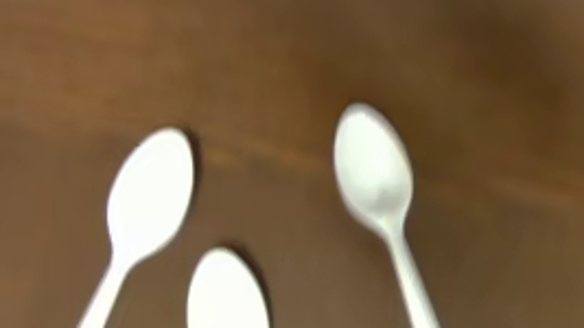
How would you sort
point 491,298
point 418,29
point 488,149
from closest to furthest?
point 491,298 < point 488,149 < point 418,29

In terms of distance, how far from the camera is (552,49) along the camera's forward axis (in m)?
0.393

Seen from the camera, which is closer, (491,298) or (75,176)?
(491,298)

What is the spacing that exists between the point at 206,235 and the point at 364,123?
99 millimetres

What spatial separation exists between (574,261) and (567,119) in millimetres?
81

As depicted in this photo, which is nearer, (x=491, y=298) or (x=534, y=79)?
(x=491, y=298)

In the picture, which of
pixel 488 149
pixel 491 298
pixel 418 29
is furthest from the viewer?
pixel 418 29

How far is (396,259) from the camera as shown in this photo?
1.196 ft

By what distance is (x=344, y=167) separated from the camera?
0.377m

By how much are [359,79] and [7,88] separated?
18.3 centimetres

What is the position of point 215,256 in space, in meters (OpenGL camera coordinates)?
(-0.036, -0.047, -0.369)

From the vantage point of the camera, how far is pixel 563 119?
380 mm

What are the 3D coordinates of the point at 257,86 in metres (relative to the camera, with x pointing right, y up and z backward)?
(-0.016, 0.041, -0.405)

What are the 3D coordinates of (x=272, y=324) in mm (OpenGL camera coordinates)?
(-9, -81, -365)

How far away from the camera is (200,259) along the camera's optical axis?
0.379 metres

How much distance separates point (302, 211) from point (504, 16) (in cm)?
16.1

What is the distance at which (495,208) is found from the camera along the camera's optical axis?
369 mm

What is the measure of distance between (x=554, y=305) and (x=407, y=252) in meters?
0.082

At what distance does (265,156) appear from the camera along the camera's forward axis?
392 mm

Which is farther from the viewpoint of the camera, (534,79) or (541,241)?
(534,79)

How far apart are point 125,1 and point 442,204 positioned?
0.679 ft

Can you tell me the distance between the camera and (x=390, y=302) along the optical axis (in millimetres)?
361

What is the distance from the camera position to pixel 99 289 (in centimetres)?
37.9
